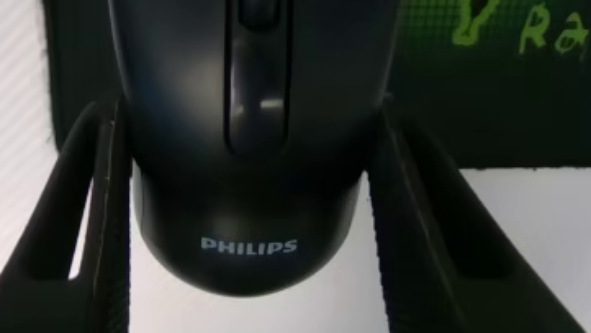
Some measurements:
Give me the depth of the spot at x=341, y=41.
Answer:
around 3.9 inches
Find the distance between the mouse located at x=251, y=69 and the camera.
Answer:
around 3.7 inches
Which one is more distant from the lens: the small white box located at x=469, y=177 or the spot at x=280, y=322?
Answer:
small white box not visible
